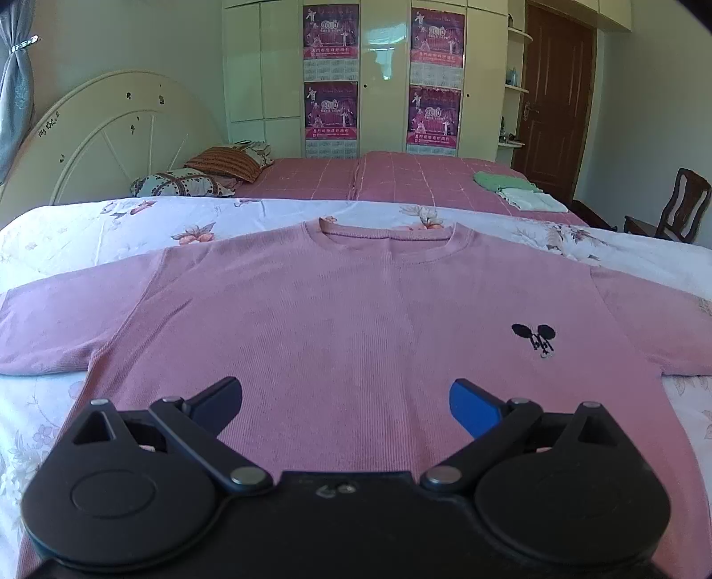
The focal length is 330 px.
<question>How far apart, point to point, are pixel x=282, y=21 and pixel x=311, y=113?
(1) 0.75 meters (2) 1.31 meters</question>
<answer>1</answer>
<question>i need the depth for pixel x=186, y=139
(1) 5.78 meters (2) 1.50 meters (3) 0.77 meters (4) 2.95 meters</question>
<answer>2</answer>
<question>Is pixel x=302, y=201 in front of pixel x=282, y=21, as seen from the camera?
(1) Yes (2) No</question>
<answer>1</answer>
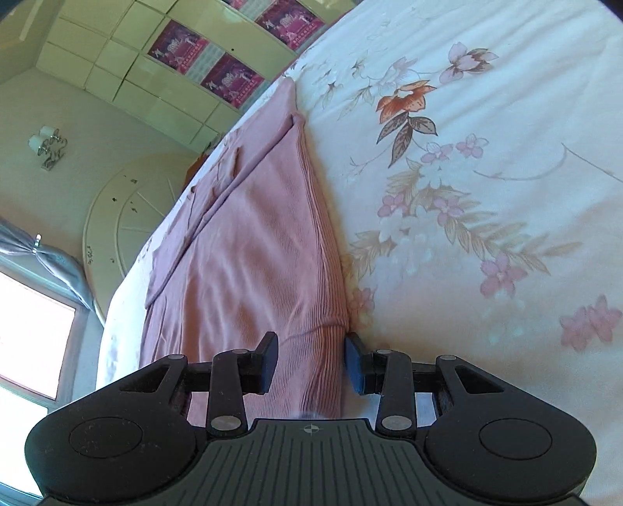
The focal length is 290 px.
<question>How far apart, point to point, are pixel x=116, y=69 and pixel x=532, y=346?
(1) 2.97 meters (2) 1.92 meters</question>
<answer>1</answer>
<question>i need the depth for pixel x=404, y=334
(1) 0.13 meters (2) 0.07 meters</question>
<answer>1</answer>
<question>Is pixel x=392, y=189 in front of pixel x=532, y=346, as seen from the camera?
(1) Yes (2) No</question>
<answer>2</answer>
